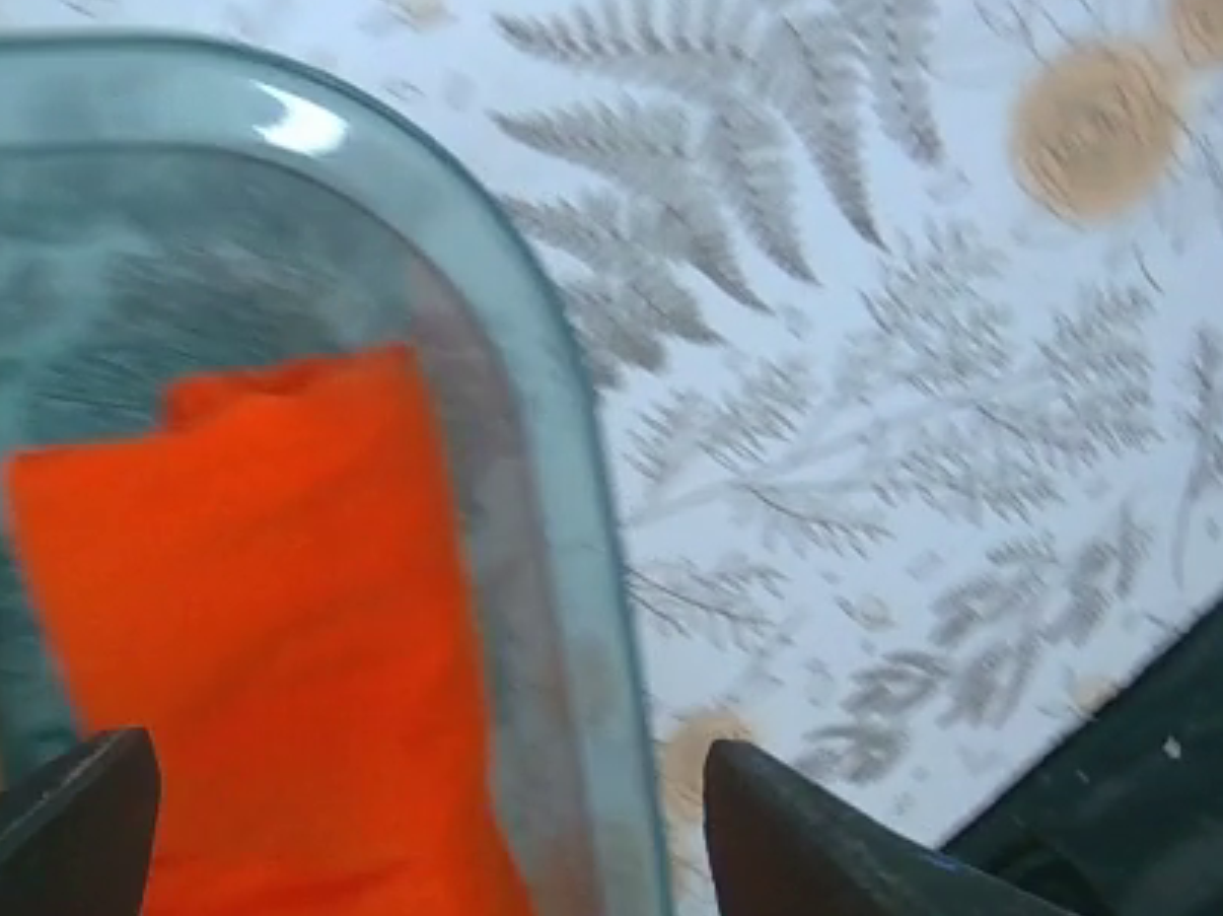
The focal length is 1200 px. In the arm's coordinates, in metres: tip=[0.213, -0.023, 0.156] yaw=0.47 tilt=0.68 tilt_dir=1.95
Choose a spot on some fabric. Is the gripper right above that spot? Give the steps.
Fabric: pixel (247, 579)
Going straight down, the gripper lands at: (397, 627)
Offset right in the picture ~ -0.029 m
Offset up in the picture ~ 0.010 m
Picture right, in the arm's axes = (cos(yaw), sin(yaw)) = (cos(0.47), sin(0.47)) = (0.892, 0.453)
Picture up, in the arm's axes = (-sin(yaw), cos(yaw)) = (-0.453, 0.892)
Move = offset right * picture right + offset up * picture up = -0.029 * (0.892, 0.453) + 0.010 * (-0.453, 0.892) = (-0.030, -0.004) m
New position = tip + move = (0.213, -0.023) + (-0.030, -0.004) = (0.183, -0.027) m
Distance to move = sqrt((-0.030)**2 + (-0.004)**2) = 0.030 m
Lined up (within 0.02 m)? 0.030 >= 0.02, so no
